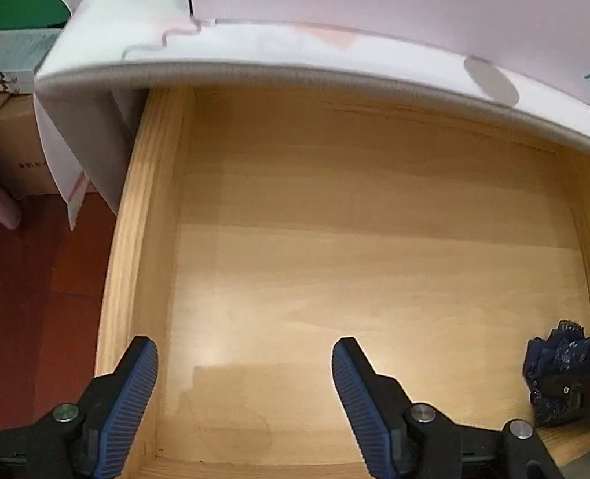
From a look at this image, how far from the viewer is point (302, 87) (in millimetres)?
133

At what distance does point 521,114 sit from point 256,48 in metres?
0.126

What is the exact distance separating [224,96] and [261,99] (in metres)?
0.033

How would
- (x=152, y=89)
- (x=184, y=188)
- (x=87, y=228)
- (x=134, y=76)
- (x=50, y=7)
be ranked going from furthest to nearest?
1. (x=87, y=228)
2. (x=50, y=7)
3. (x=184, y=188)
4. (x=152, y=89)
5. (x=134, y=76)

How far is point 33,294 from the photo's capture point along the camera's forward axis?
0.496m

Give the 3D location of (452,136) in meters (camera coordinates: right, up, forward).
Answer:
(0.154, 0.098, 0.311)

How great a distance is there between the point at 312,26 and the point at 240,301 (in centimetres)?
17.0

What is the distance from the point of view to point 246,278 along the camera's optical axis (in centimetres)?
23.7

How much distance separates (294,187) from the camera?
267 millimetres

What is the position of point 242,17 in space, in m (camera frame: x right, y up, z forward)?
(-0.019, 0.093, 0.127)

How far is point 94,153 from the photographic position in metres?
0.173

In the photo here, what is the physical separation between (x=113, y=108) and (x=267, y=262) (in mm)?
140

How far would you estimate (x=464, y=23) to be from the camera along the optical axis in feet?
0.411

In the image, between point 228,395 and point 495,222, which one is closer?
point 228,395

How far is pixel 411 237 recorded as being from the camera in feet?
0.876

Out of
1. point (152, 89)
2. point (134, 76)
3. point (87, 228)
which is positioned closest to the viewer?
point (134, 76)

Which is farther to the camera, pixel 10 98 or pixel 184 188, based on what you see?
pixel 10 98

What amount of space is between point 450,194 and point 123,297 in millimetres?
263

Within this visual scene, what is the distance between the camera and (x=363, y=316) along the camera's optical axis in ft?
0.787

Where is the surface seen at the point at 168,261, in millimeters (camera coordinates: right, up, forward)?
(-81, -14, 219)

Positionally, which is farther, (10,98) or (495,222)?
(10,98)

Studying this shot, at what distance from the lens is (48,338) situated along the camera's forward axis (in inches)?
18.72

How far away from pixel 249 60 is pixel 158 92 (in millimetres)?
103
